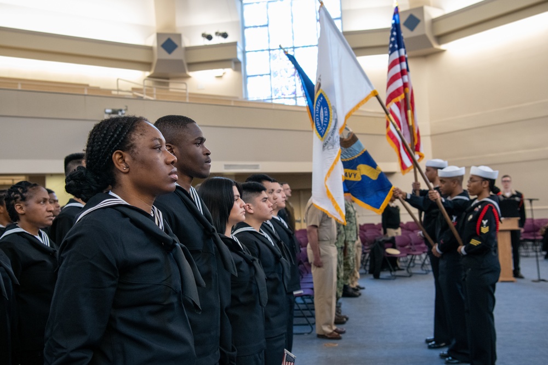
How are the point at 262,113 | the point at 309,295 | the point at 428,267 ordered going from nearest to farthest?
1. the point at 309,295
2. the point at 428,267
3. the point at 262,113

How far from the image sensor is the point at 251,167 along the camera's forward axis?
46.1 feet

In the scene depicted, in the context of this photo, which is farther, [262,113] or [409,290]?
[262,113]

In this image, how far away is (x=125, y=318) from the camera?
1334 mm

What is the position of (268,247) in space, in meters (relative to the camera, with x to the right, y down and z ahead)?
(-0.03, 0.39, 3.02)

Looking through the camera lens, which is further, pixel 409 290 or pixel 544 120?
pixel 544 120

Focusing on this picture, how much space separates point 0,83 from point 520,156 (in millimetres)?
14357

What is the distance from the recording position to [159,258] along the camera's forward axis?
1.41 meters

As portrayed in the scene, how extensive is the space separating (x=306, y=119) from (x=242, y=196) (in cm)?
1215

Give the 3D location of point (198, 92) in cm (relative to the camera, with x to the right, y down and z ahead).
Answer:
(-282, -337, 1894)

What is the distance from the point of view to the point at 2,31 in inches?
615

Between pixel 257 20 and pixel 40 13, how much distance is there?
7.60 metres

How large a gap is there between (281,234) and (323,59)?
6.00 feet

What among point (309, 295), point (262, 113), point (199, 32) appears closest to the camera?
point (309, 295)

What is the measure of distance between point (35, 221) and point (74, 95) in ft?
32.5

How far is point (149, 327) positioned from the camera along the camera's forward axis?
136 cm

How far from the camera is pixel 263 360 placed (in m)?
2.61

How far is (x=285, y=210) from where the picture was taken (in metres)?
6.51

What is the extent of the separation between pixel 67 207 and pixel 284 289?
1379 mm

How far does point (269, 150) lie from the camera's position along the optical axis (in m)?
14.5

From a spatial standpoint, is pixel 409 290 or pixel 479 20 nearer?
pixel 409 290

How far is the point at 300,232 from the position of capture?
9.83 meters

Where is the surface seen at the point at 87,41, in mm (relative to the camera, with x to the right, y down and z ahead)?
(-6235, -4710, 16953)
